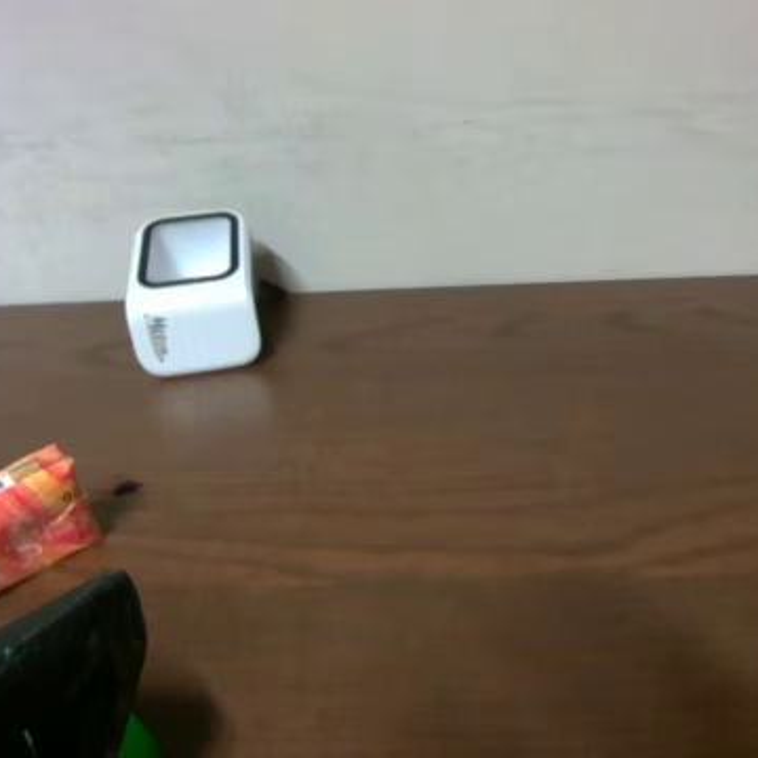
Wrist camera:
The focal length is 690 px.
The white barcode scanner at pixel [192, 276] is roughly 3.5 in across.
